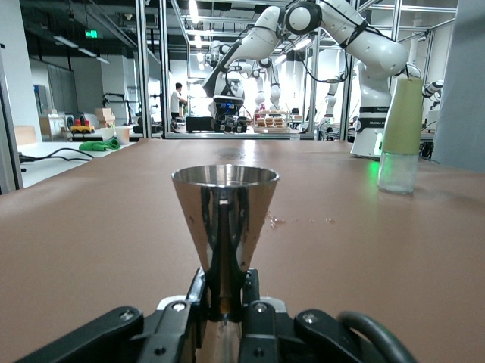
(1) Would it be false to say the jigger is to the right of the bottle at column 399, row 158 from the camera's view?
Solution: yes
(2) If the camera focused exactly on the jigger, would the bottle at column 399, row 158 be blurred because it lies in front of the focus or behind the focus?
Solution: behind the focus
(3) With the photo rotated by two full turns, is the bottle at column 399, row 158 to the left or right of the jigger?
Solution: right
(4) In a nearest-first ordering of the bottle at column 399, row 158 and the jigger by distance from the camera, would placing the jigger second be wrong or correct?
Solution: wrong
